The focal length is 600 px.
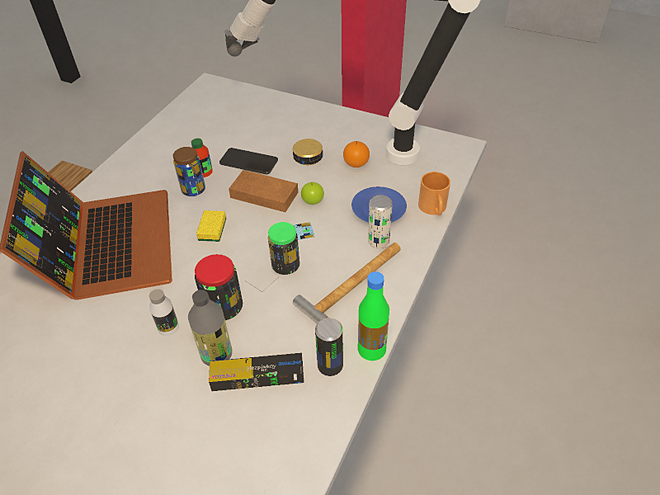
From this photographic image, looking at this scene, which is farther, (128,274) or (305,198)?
(305,198)

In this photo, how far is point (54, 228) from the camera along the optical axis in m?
1.403

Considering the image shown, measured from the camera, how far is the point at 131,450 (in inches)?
43.90

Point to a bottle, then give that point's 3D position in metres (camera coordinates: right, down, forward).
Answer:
(203,156), at (-0.341, -0.245, 1.605)

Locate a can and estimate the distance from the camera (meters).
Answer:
[308, 152], 1.665 meters

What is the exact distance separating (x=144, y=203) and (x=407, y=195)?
0.692 metres

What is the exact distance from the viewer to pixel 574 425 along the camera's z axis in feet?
6.621

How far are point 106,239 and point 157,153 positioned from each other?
0.365 meters

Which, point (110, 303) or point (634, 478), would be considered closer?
point (110, 303)

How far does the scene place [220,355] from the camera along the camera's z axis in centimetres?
121.4

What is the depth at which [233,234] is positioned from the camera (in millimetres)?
1498

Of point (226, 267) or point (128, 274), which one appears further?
point (128, 274)

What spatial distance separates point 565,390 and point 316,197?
1.219 meters

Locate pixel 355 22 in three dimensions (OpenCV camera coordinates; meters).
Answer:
(0.105, -0.940, 2.494)

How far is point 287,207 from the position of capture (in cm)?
155.3

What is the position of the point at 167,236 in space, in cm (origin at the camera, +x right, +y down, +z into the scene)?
(-40.5, -2.8, 148.2)

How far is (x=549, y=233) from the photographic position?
2639 millimetres

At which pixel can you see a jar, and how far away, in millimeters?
[189, 171], 1531 millimeters

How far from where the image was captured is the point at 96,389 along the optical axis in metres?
1.205

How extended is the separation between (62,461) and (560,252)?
2110 mm
